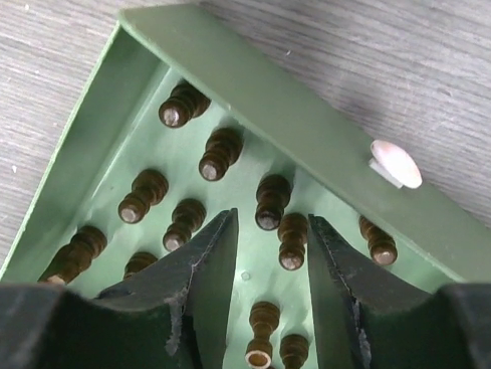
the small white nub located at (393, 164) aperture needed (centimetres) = 1.1
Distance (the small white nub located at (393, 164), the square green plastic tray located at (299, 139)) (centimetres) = 3.7
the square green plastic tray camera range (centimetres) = 10.9
